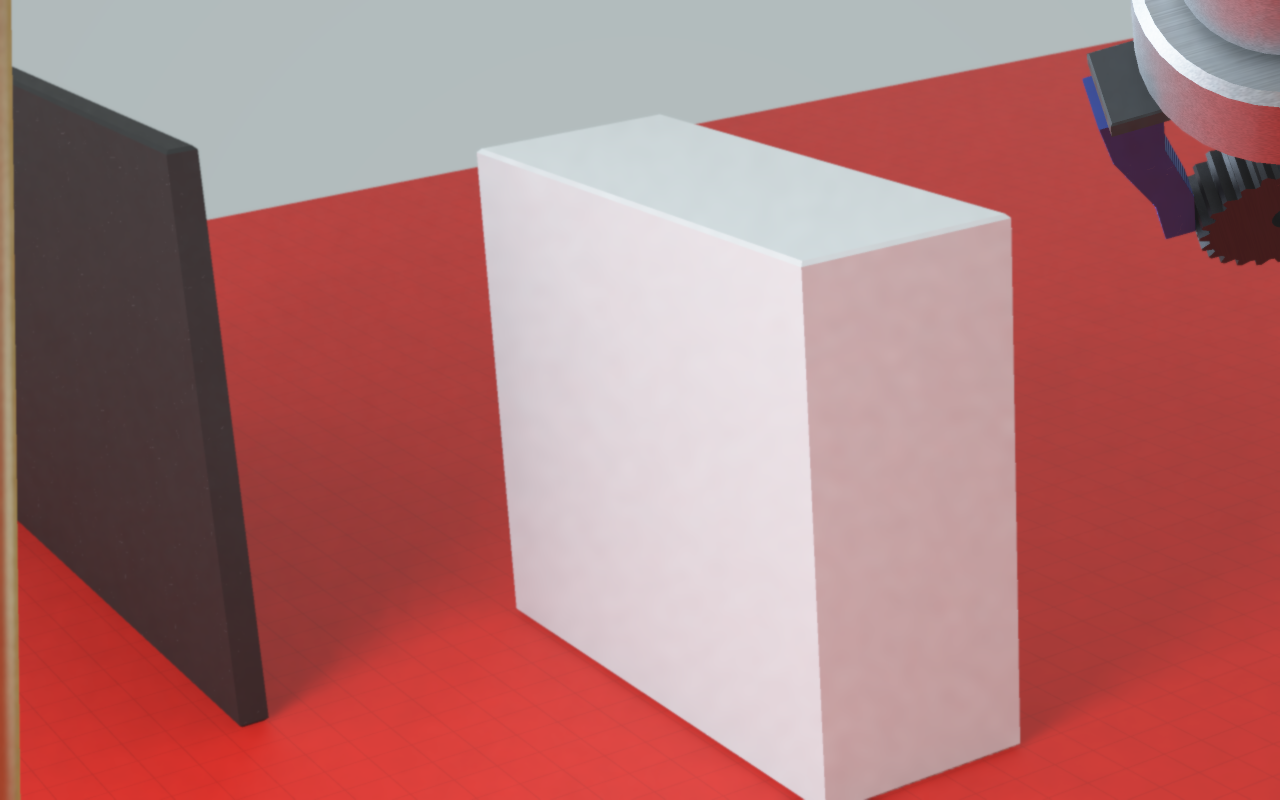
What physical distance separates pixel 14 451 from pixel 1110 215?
4161 millimetres

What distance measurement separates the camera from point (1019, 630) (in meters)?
2.719

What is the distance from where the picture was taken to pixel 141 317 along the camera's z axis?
102.00 inches

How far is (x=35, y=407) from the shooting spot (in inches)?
119.38

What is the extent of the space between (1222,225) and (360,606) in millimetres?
2309

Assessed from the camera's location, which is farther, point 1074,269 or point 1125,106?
point 1074,269

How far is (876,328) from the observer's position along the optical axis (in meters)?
2.235

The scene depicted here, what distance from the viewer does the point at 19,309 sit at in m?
2.997

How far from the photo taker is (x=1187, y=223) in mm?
663

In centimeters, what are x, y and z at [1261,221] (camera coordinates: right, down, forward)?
(16.6, -4.8, 66.3)

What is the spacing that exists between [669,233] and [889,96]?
3085mm

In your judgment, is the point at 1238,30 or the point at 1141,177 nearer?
the point at 1238,30

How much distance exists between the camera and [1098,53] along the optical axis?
606 mm

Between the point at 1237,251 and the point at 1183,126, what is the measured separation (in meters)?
0.099

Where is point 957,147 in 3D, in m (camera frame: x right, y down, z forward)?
(0.624, -0.496, 4.877)

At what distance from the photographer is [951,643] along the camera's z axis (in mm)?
2377

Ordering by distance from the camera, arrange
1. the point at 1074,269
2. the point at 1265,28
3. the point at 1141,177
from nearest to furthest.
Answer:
the point at 1265,28 → the point at 1141,177 → the point at 1074,269

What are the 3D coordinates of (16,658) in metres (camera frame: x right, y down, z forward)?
(-0.069, 0.029, 0.276)

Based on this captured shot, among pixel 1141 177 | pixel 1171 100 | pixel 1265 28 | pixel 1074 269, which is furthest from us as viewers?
pixel 1074 269

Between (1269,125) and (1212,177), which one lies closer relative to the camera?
(1269,125)

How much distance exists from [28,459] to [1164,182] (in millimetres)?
2639

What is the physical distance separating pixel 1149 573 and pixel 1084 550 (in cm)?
10.0

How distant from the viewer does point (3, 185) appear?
0.866ft
